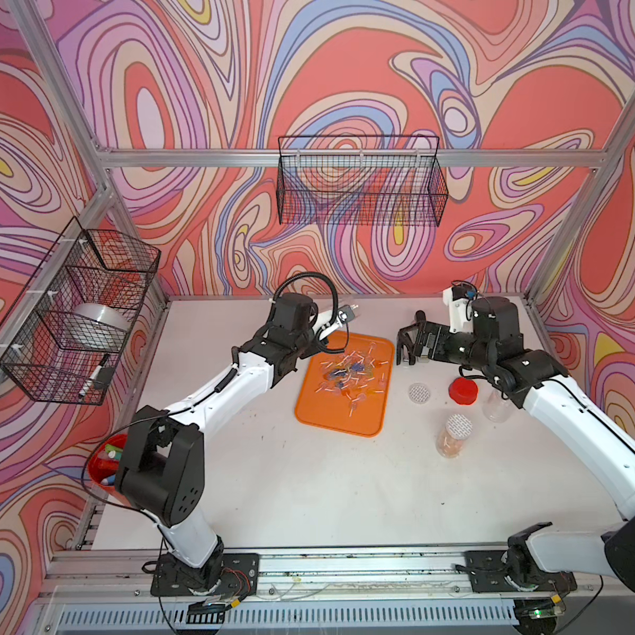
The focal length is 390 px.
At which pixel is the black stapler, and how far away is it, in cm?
(402, 357), 105.8 cm
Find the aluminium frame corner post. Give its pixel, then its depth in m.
(575, 214), 1.021 m
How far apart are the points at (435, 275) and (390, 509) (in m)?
0.701
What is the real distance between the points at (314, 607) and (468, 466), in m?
0.439
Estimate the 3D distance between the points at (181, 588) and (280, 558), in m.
0.188
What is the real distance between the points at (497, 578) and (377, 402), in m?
0.433
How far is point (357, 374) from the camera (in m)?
1.030
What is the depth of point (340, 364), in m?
1.048
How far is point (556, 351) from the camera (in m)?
1.151
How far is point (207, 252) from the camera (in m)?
1.136
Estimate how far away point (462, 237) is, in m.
1.117
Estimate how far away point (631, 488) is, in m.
0.429
